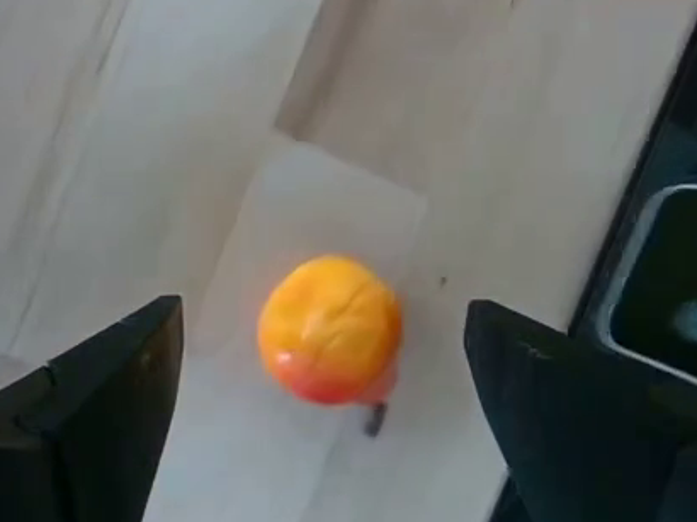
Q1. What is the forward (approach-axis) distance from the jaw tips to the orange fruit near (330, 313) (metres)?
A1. 0.005 metres

